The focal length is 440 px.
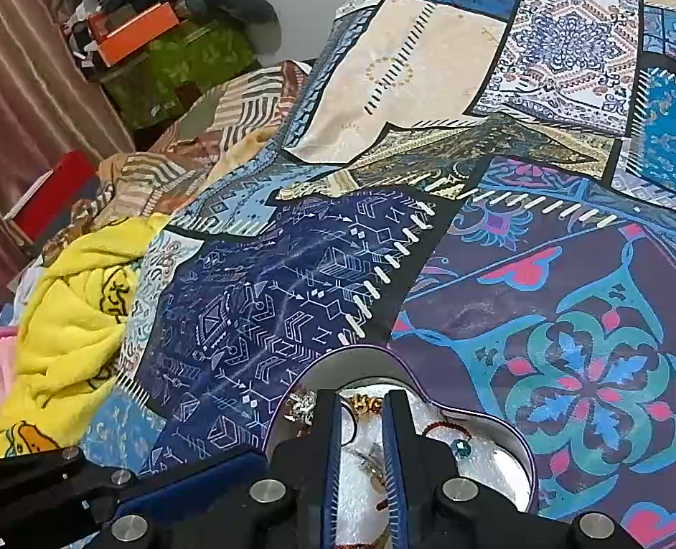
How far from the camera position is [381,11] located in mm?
509

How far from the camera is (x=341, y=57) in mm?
493

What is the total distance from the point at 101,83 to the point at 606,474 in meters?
1.854

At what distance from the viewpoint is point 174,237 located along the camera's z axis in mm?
390

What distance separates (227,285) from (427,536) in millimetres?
221

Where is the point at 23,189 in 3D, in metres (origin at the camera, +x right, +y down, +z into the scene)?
(-1.249, -0.351, 1.414)

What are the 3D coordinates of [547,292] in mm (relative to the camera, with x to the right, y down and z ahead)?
(92, 7, 181)

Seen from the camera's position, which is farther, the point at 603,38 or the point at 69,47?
the point at 69,47

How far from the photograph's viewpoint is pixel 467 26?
0.481 meters

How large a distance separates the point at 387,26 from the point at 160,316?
0.435 metres

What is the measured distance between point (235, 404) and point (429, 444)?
0.456 feet

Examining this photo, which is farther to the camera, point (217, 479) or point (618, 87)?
point (618, 87)

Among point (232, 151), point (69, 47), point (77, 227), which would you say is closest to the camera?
point (232, 151)

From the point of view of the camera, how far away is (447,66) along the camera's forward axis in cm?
46.8

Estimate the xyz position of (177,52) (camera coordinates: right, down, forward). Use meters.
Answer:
(-0.550, -0.764, 1.311)

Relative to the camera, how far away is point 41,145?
1421mm

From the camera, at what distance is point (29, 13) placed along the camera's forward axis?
1.218m

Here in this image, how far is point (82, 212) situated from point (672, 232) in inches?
37.44

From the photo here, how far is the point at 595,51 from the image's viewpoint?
0.408 metres

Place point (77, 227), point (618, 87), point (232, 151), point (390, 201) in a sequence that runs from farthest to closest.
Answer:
point (77, 227) > point (232, 151) > point (618, 87) > point (390, 201)

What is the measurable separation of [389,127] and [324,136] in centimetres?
6.8

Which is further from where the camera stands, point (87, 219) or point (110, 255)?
point (87, 219)

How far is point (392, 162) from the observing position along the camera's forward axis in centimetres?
37.5
